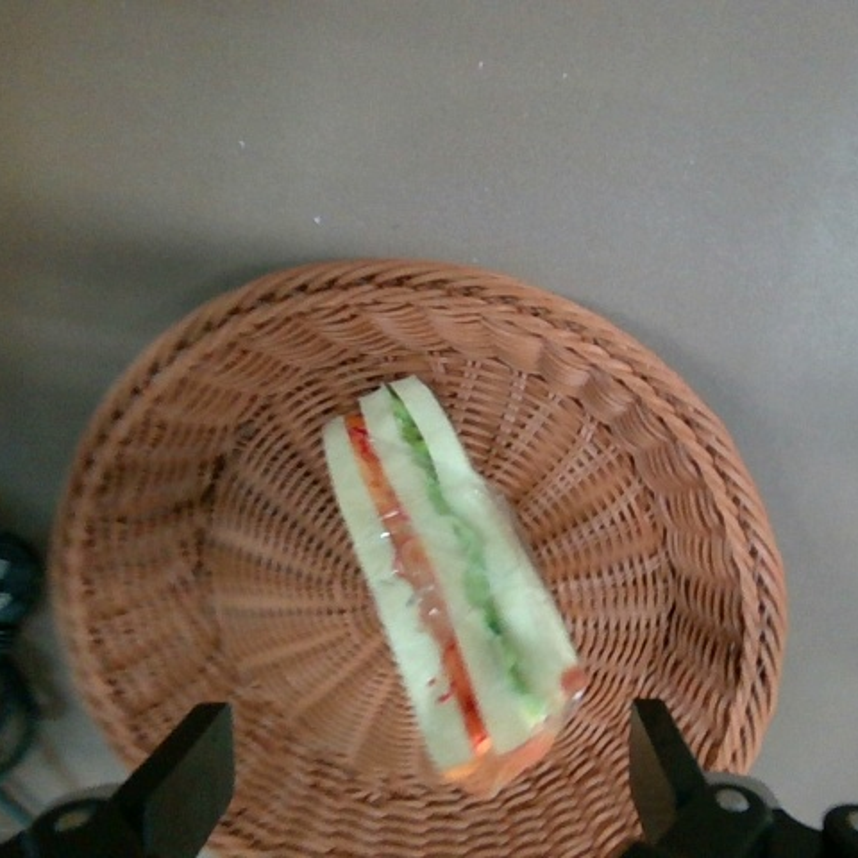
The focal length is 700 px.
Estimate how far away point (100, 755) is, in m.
0.367
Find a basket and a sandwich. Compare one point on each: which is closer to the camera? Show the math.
Basket: at (152, 485), depth: about 29.1 cm
Sandwich: at (445, 580), depth: about 21.8 cm
Depths: 21.8 < 29.1
Answer: sandwich
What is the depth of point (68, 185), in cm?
29.5
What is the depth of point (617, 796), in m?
0.307
